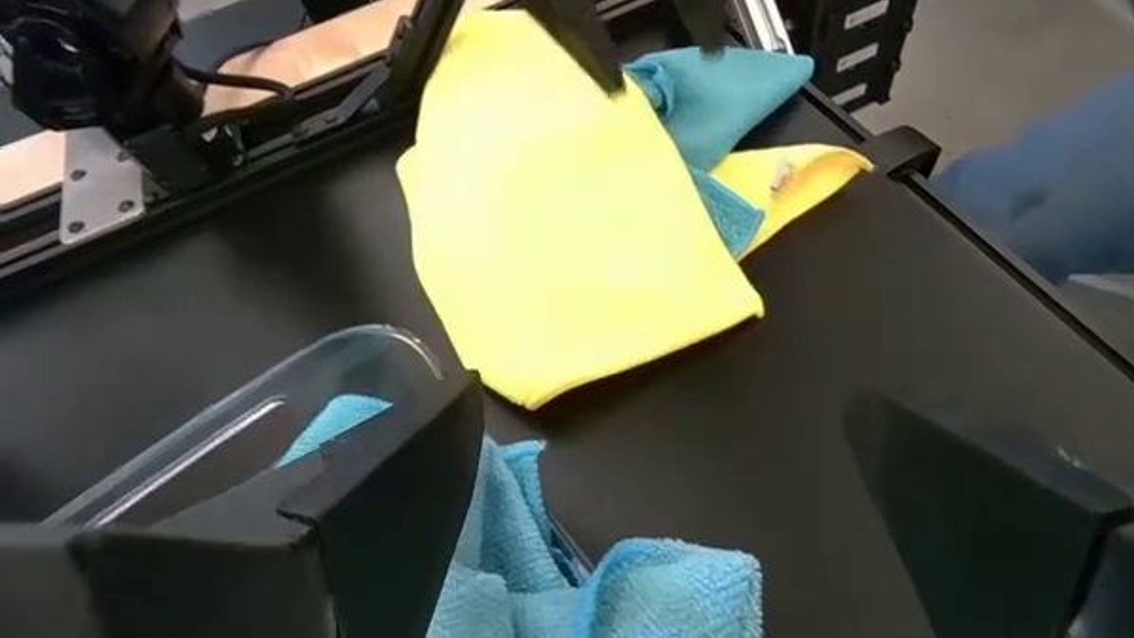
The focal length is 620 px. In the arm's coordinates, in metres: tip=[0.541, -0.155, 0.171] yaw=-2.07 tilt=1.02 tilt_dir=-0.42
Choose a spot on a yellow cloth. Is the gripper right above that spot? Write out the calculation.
Yellow cloth: at (580, 276)
Going straight down, the gripper lands at: (697, 607)
Offset right in the picture: about -0.045 m
Offset up in the picture: about 0.147 m
Picture right, in the arm's axes = (cos(yaw), sin(yaw)) = (cos(-2.07), sin(-2.07)) = (-0.479, -0.878)
Picture up, in the arm's axes = (-sin(yaw), cos(yaw)) = (0.878, -0.479)
Move = offset right * picture right + offset up * picture up = -0.045 * (-0.479, -0.878) + 0.147 * (0.878, -0.479) = (0.151, -0.031) m
New position = tip + move = (0.541, -0.155) + (0.151, -0.031) = (0.692, -0.186) m
Distance to move = sqrt(0.151^2 + (-0.031)^2) = 0.154 m
Lined up (within 0.02 m)? 0.154 >= 0.02, so no
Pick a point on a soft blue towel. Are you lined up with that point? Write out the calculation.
Soft blue towel: at (711, 93)
Going straight down, the gripper lands at: (697, 607)
Offset right in the picture: about 0.032 m
Offset up in the picture: about 0.265 m
Picture right, in the arm's axes = (cos(yaw), sin(yaw)) = (cos(-2.07), sin(-2.07)) = (-0.479, -0.878)
Picture up, in the arm's axes = (-sin(yaw), cos(yaw)) = (0.878, -0.479)
Move = offset right * picture right + offset up * picture up = 0.032 * (-0.479, -0.878) + 0.265 * (0.878, -0.479) = (0.217, -0.155) m
New position = tip + move = (0.541, -0.155) + (0.217, -0.155) = (0.758, -0.310) m
Distance to move = sqrt(0.217^2 + (-0.155)^2) = 0.267 m
Lined up (within 0.02 m)? 0.267 >= 0.02, so no
